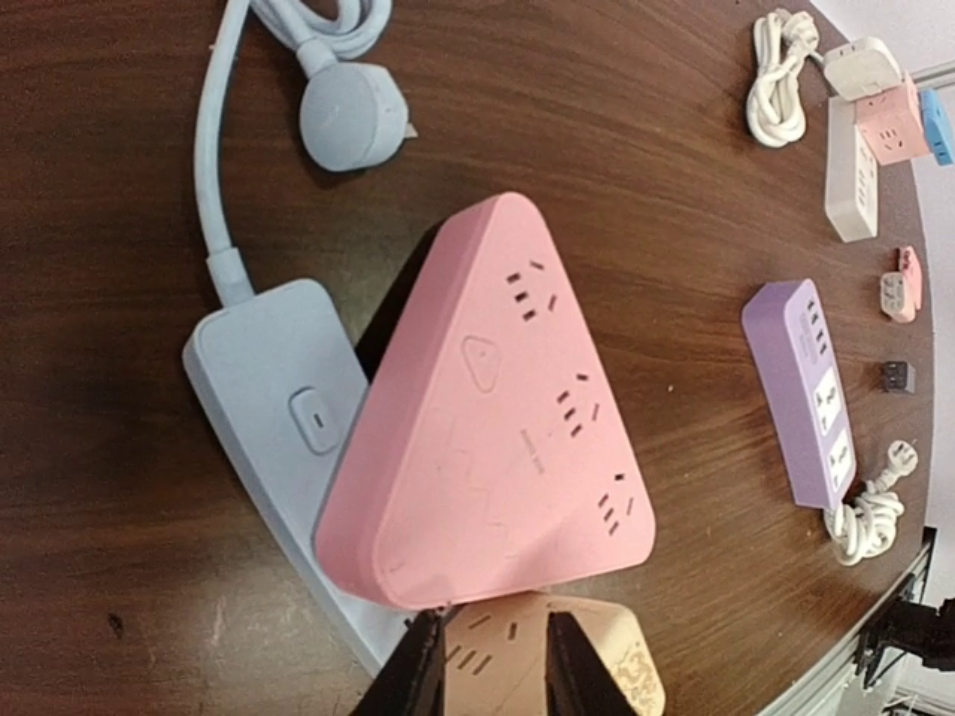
Input: I'm teleoperating. How do I nudge the gripper in its own frame to get to the pink adapter at (488, 481)? Spell it out.
Output: Two millimetres left / five millimetres up / forty-seven millimetres forward
